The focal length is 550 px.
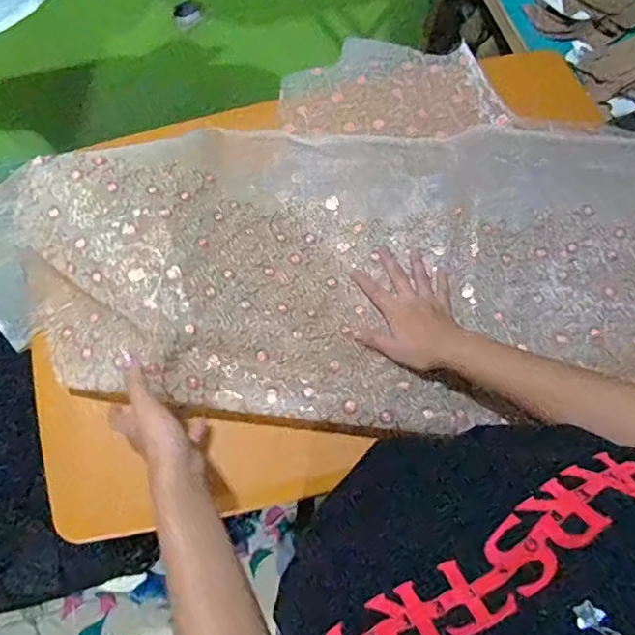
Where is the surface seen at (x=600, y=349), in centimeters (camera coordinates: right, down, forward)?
(30.2, 3.2, 60.9)

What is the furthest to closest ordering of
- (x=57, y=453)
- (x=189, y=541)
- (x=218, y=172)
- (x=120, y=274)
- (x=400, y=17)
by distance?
1. (x=400, y=17)
2. (x=218, y=172)
3. (x=57, y=453)
4. (x=120, y=274)
5. (x=189, y=541)

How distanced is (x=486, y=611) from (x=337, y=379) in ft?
1.167

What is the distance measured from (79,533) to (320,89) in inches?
23.60

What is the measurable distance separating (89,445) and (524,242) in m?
0.548

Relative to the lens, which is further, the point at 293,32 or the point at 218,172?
the point at 293,32

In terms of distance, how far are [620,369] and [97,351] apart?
548 millimetres

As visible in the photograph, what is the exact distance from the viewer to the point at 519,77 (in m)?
0.755

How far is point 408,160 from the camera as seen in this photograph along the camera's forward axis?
688 millimetres

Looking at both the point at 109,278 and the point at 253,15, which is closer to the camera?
the point at 109,278

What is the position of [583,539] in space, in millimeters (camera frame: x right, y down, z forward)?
(102, 84, 226)

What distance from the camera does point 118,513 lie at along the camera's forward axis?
2.004ft

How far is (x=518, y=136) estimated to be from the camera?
675 millimetres

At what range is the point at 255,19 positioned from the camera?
1219mm

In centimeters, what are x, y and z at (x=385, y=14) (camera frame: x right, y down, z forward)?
(15.4, -70.0, 121.0)

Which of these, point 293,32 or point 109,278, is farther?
point 293,32

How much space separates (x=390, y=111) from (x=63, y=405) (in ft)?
1.770

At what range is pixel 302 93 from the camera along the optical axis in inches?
27.67

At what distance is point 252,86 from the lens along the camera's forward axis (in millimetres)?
1380

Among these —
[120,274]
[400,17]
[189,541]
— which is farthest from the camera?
[400,17]

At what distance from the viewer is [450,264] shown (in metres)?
0.642

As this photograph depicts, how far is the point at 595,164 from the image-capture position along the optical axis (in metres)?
0.681

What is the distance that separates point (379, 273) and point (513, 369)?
0.680 feet
